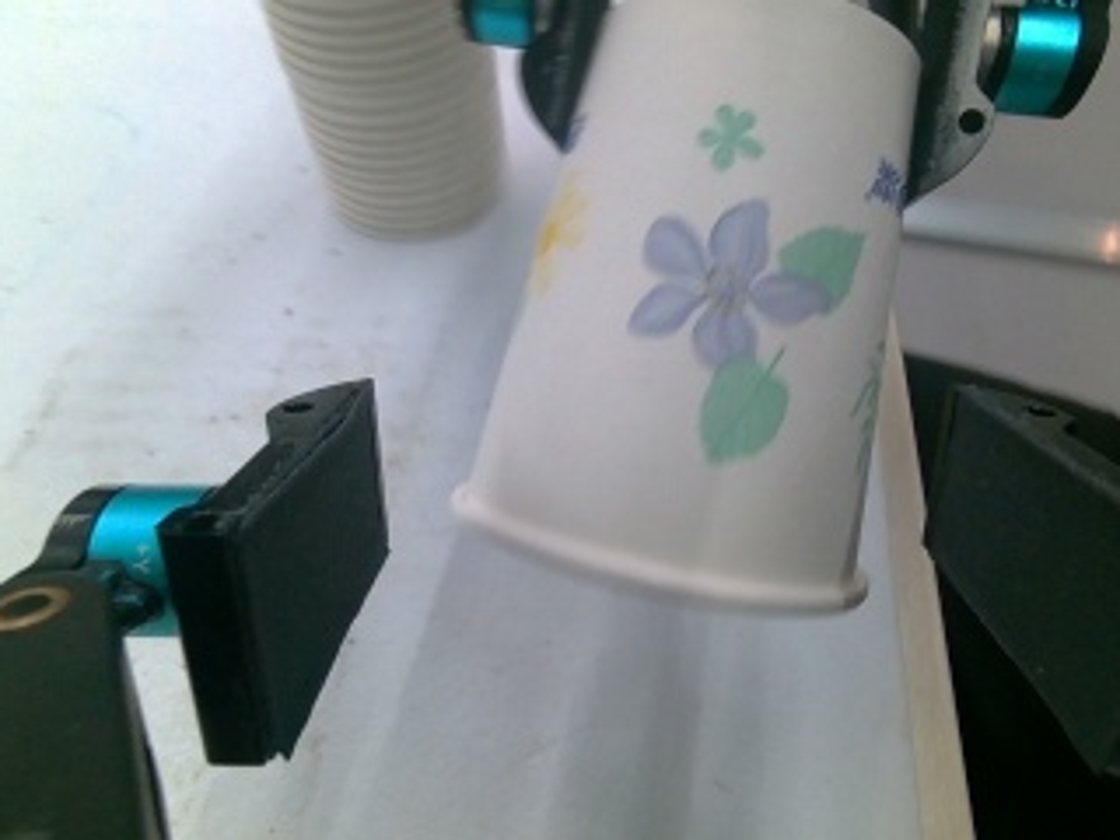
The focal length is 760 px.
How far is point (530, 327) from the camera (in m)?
0.113
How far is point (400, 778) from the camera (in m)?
0.178
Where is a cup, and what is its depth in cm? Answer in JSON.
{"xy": [673, 460], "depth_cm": 9.9}
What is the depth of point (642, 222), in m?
0.103
